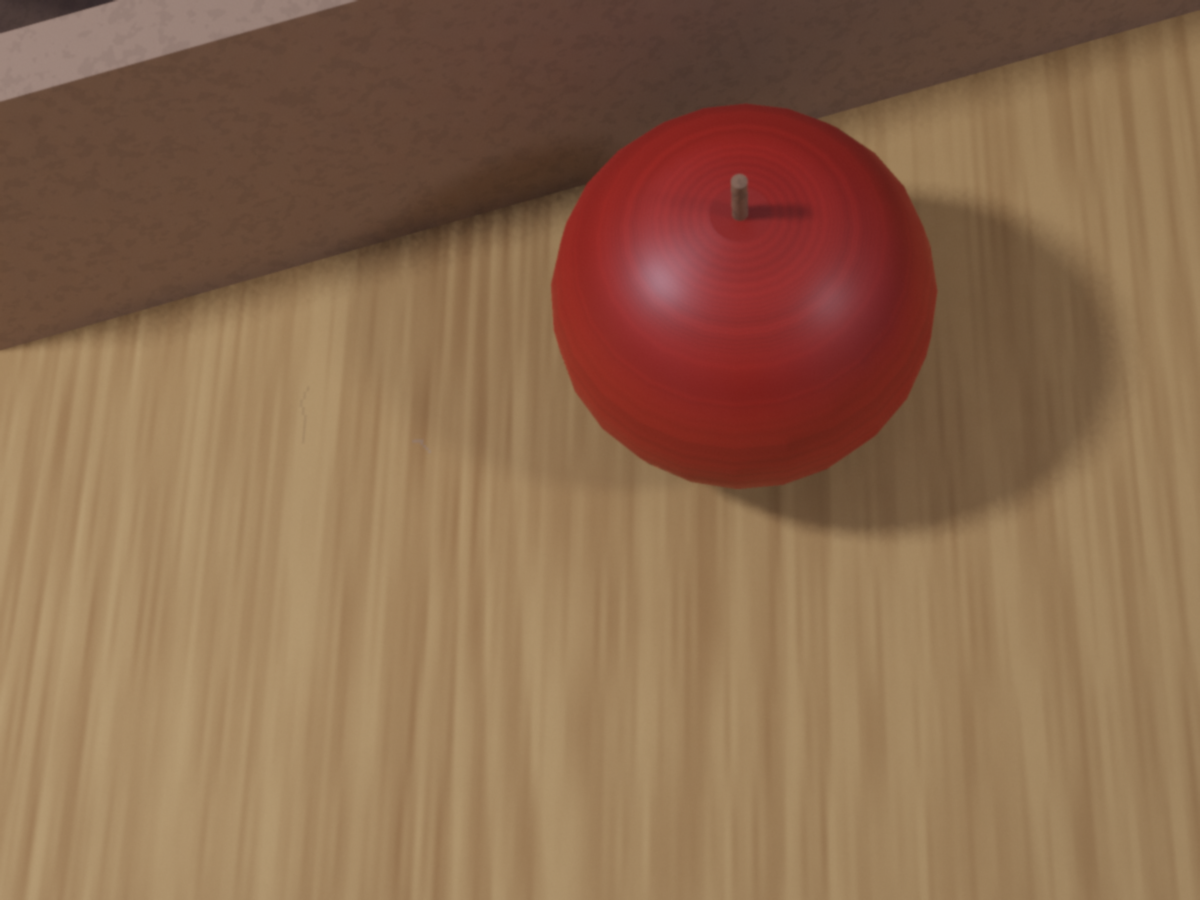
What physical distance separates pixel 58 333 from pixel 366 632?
92mm

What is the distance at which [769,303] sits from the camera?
24.6 cm

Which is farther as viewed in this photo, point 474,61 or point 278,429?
point 278,429

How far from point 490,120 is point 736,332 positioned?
2.96 inches

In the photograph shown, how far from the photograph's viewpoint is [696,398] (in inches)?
9.93

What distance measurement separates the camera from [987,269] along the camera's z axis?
30.9 centimetres

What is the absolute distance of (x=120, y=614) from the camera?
301 millimetres

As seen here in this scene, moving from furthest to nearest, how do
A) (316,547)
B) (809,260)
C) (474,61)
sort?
(316,547)
(474,61)
(809,260)

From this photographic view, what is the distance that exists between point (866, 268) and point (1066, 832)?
10.3 centimetres

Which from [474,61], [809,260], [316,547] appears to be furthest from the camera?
[316,547]

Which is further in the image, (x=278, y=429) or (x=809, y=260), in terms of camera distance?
(x=278, y=429)

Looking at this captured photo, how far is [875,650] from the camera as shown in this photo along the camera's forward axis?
28.5cm

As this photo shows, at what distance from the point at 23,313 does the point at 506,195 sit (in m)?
0.10

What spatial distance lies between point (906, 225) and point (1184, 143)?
0.09 m

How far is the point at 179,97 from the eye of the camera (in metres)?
0.26

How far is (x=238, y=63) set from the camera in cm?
26.0

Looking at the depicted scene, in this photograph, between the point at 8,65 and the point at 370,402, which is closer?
the point at 8,65

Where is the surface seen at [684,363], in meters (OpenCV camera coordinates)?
(0.013, -0.014, 0.250)

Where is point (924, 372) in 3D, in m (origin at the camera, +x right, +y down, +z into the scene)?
(0.062, -0.015, 0.303)

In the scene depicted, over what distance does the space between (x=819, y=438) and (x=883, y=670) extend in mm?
50

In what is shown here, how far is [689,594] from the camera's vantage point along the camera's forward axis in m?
0.29

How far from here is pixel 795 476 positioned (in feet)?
0.88

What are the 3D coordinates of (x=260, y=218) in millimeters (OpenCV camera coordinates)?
(-65, -44, 303)
